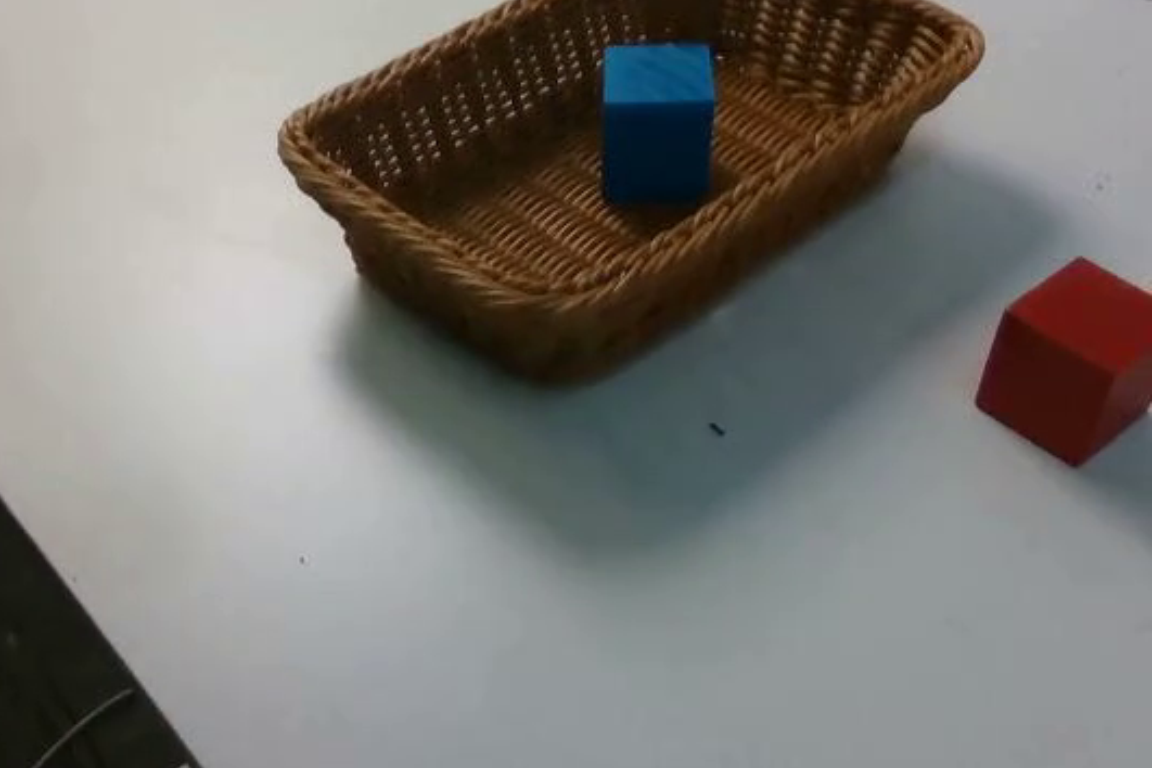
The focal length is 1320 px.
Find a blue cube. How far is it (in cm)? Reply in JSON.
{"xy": [658, 85], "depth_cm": 60.2}
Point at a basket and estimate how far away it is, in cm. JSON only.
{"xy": [454, 161], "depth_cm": 65.9}
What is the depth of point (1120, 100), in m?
0.691
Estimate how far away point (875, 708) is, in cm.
45.5
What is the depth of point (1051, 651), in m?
0.467
